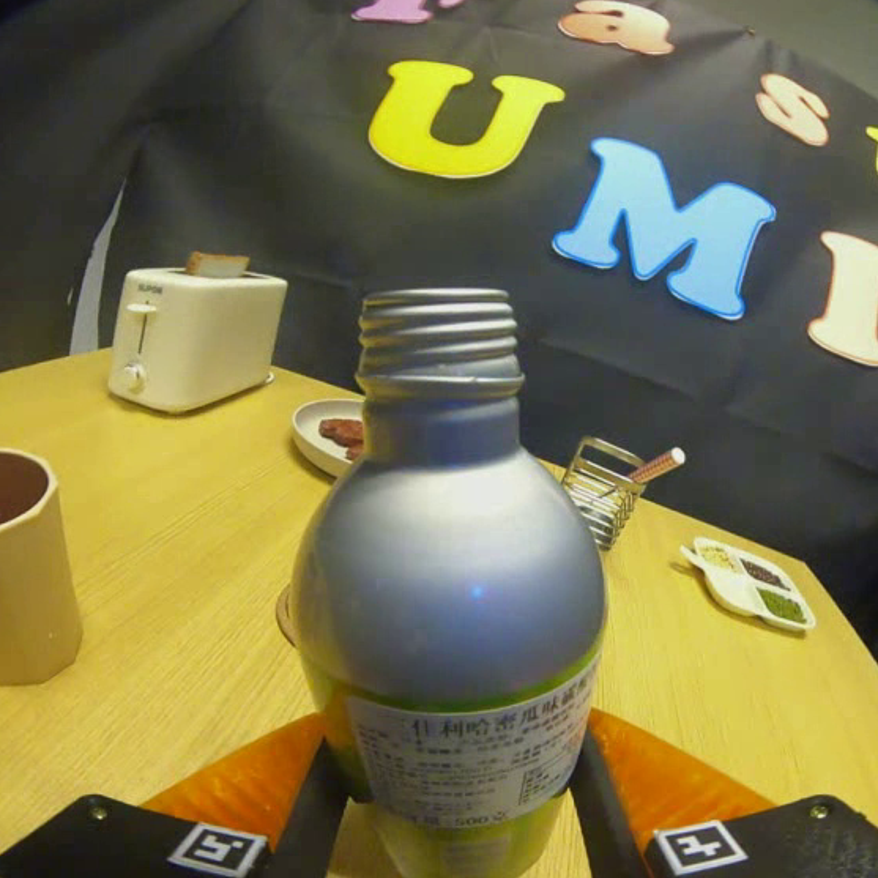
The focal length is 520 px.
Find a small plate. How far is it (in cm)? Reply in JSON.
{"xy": [330, 409], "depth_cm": 59.0}
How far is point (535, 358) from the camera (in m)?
0.730
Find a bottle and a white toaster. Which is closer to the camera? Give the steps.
Bottle: pixel (448, 582), depth ~ 7.7 cm
White toaster: pixel (196, 322), depth ~ 46.4 cm
Comparison: 7.7 < 46.4
Closer to the camera: bottle
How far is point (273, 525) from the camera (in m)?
0.371
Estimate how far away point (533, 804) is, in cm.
10.2
